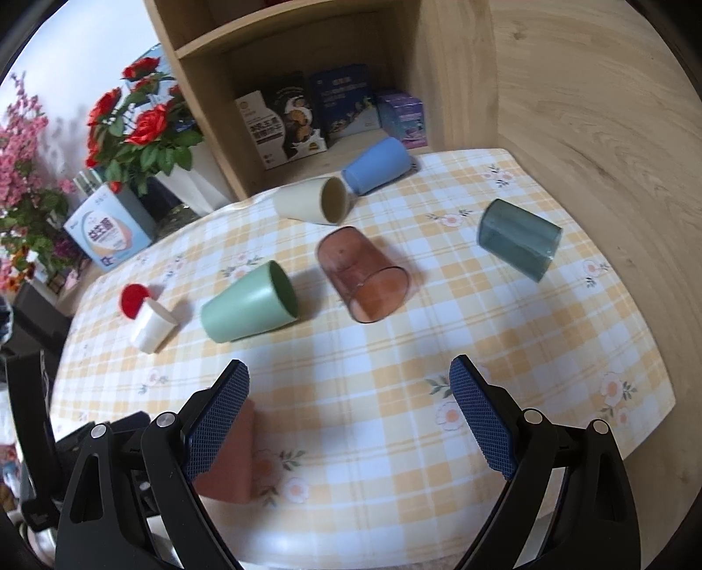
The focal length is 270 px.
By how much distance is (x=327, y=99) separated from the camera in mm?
575

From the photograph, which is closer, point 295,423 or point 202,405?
point 202,405

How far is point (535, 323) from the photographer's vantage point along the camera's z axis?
0.768 feet

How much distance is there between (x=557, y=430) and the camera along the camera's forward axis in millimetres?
56

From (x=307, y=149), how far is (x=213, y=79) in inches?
12.15

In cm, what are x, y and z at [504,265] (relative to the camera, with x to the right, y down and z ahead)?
(18.9, -3.2, 28.5)

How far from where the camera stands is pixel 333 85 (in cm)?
54.7

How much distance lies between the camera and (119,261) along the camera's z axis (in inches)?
24.28

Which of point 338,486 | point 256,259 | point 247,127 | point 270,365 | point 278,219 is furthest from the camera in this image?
point 247,127

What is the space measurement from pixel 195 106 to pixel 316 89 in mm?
354

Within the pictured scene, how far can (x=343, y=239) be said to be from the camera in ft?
0.928

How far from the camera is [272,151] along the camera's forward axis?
0.607 m

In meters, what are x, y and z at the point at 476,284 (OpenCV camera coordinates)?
(0.146, -0.008, 0.281)

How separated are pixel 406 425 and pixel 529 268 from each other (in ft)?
0.698

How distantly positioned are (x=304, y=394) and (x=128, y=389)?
30.6 centimetres

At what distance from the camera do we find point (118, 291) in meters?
0.475

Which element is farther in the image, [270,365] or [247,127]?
[247,127]
